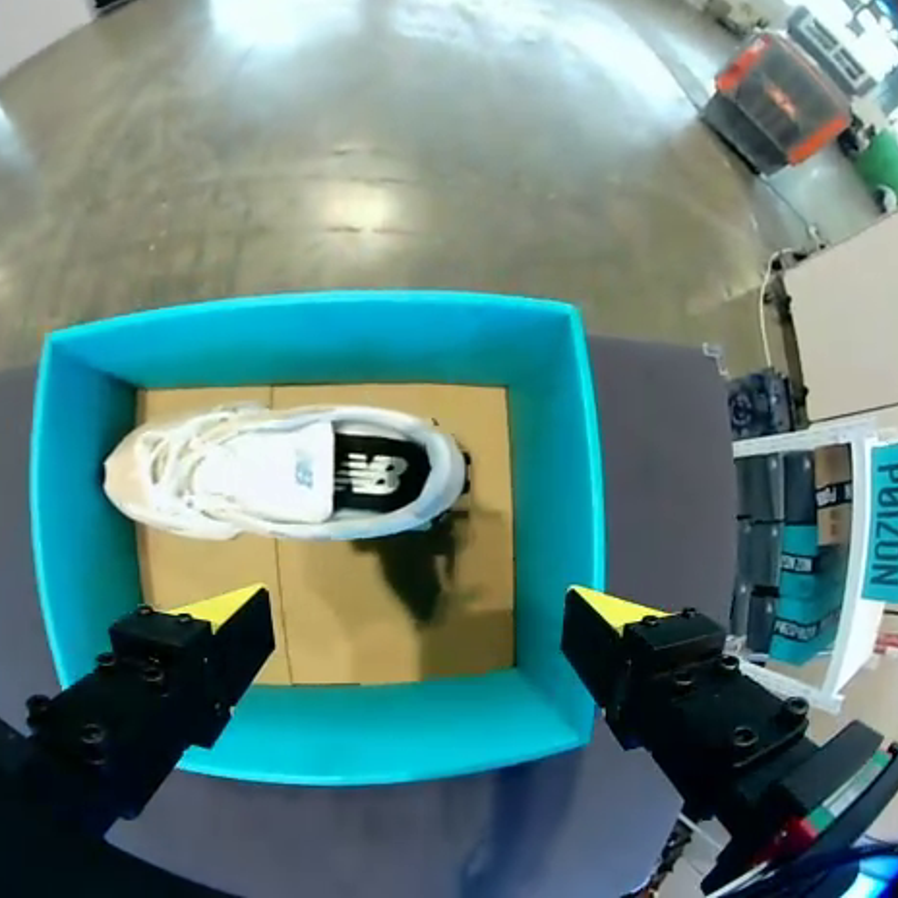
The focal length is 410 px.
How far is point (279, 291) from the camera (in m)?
1.152
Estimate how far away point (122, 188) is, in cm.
111.8
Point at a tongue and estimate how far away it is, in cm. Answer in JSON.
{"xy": [273, 473], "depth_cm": 24.3}
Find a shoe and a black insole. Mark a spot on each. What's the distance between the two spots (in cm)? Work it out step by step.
Shoe: pixel (329, 471), depth ≈ 24.5 cm
Black insole: pixel (382, 473), depth ≈ 30.2 cm
Offset across the image ≈ 2.7 cm
Depth offset = 30.2 - 24.5 = 5.7 cm
Straight-line distance = sqrt(offset across the image^2 + depth offset^2) = sqrt(2.7^2 + 5.7^2) = 6.3 cm
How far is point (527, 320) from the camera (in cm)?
24.7
